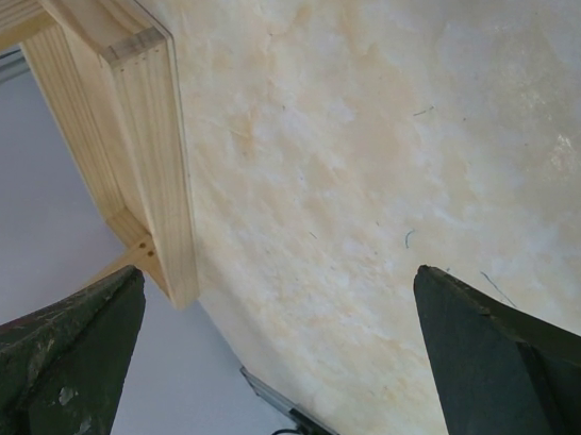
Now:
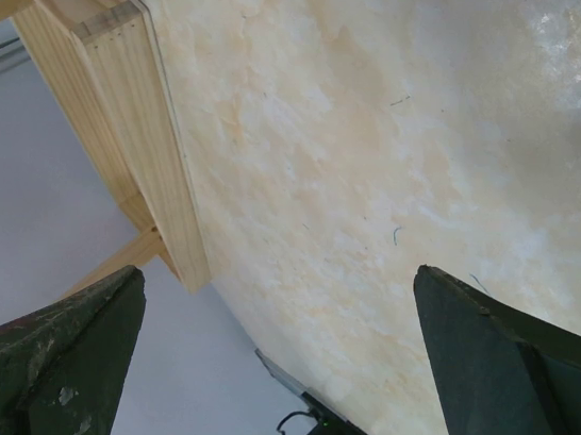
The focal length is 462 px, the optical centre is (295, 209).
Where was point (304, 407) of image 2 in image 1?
[291, 425]
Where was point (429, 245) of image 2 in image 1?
[441, 246]
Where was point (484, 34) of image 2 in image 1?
[509, 51]
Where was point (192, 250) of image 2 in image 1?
[184, 265]
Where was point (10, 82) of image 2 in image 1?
out of view
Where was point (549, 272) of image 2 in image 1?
[558, 265]
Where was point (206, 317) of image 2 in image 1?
[192, 335]
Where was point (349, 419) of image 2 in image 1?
[339, 433]
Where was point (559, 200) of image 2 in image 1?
[570, 197]
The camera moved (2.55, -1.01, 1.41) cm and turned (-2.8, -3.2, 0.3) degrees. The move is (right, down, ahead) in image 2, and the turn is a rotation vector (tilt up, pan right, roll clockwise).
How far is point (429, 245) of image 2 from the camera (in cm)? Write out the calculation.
Same point in image 1: (441, 246)
Lens distortion: small
With the camera's turn undone = (441, 246) rotated by (2.8, 3.2, -0.3) degrees = (470, 223)
Disparity in x = 470 − 429 = 41 px
Pixels from centre = 470 − 295 = 175 px
Depth = (focal length × move right − pixels from centre × move ahead) / disparity = (462 × 2.55 − 175 × 1.41) / 41 = (1178.1 − 246.75) / 41 = 931.35 / 41 = 22.7 cm
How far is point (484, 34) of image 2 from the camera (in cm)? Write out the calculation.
Same point in image 1: (509, 51)
Lens distortion: small
With the camera's turn undone = (509, 51) rotated by (2.8, 3.2, -0.3) degrees = (545, 19)
Disparity in x = 545 − 484 = 61 px
Pixels from centre = 545 − 295 = 250 px
Depth = (focal length × move right − pixels from centre × move ahead) / disparity = (462 × 2.55 − 250 × 1.41) / 61 = (1178.1 − 352.5) / 61 = 825.6 / 61 = 13.5 cm
